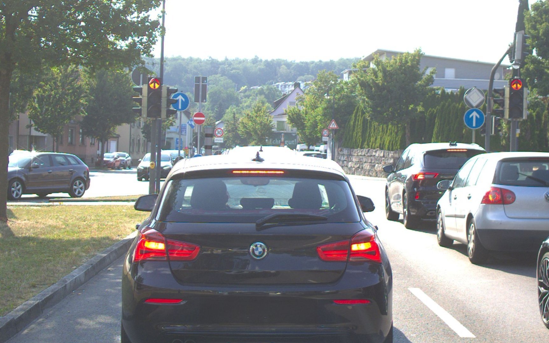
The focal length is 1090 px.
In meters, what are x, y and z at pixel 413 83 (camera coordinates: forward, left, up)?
(62.68, -8.00, 5.04)

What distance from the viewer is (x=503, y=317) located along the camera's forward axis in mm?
9858

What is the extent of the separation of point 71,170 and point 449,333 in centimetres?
2498

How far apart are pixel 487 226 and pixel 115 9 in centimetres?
788

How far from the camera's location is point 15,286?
34.5 ft

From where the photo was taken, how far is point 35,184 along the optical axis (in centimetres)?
3190

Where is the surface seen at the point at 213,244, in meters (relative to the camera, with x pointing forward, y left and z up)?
(6.47, 0.36, -0.43)

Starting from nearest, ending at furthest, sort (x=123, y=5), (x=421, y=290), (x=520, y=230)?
(x=421, y=290), (x=520, y=230), (x=123, y=5)

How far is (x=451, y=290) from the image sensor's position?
11663 mm

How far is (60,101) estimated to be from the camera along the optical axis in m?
77.5

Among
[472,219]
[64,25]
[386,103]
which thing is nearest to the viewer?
[472,219]

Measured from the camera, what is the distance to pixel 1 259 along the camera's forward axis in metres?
13.4

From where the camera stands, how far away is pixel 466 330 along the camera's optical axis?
30.0ft

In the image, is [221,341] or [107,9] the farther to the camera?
[107,9]

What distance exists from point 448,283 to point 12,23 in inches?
425

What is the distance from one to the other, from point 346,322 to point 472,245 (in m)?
8.86

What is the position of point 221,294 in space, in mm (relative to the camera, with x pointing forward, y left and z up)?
(6473, 315, -729)

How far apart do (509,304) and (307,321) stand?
4.77 m

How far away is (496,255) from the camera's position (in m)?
14.1

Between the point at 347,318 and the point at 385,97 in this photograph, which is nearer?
the point at 347,318

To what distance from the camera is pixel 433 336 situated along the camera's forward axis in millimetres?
8852

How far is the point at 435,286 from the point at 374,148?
64.4 metres

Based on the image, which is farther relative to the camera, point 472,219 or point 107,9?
point 107,9
